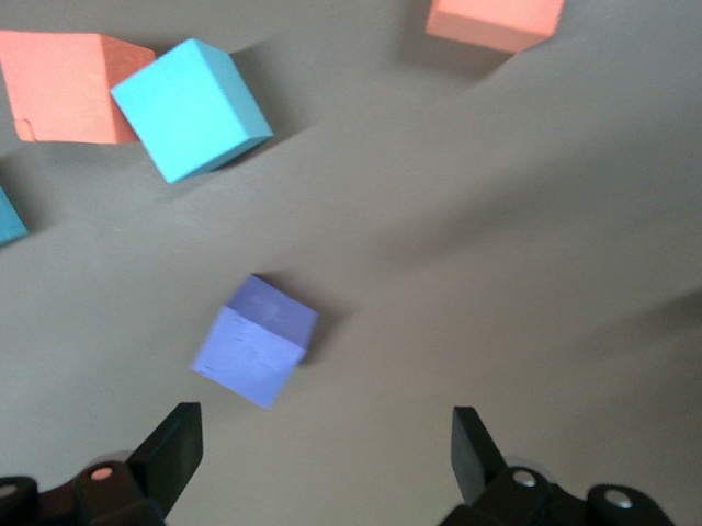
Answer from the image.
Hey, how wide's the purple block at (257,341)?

around 63 millimetres

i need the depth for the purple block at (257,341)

around 291 millimetres

